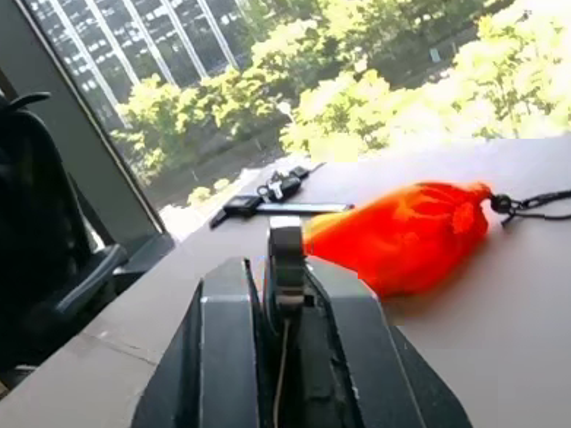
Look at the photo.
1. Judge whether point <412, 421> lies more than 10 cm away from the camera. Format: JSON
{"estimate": false}
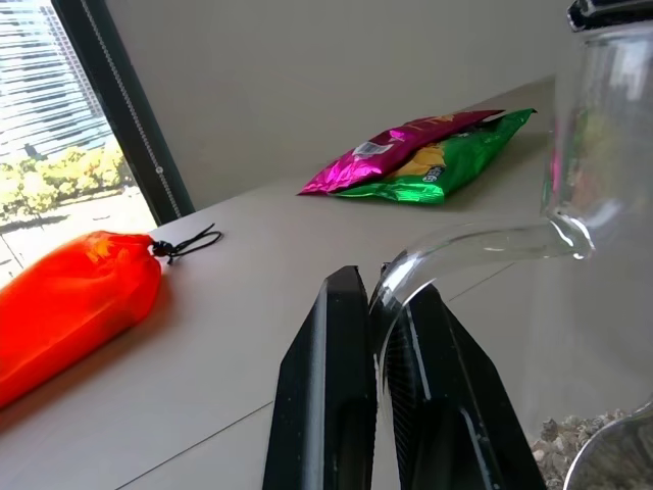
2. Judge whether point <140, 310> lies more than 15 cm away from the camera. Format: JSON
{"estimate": true}
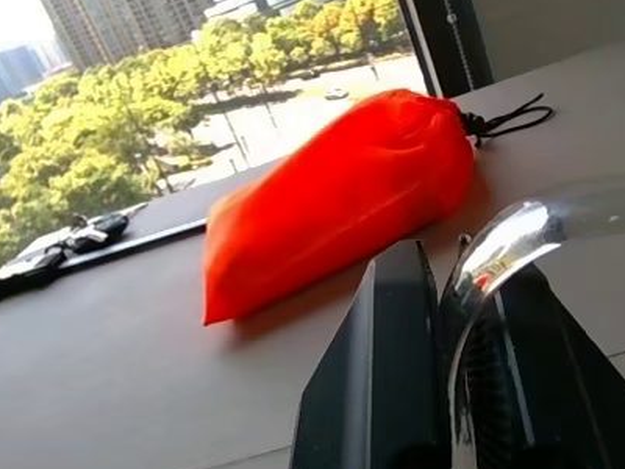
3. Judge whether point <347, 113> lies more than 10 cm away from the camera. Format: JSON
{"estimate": true}
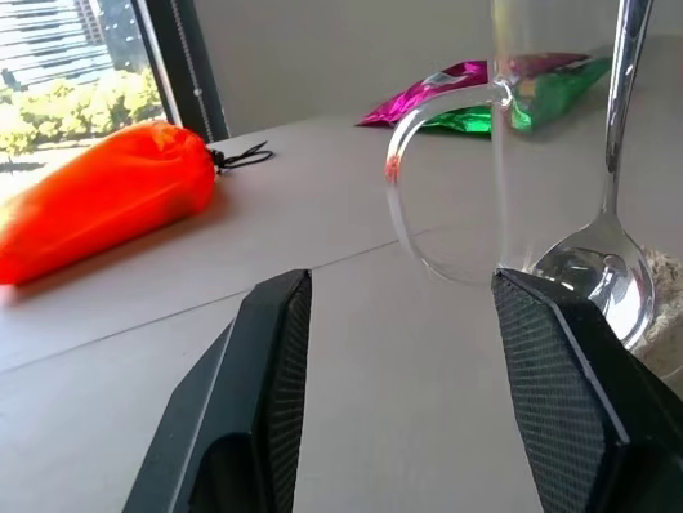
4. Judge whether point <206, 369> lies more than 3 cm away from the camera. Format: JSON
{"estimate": true}
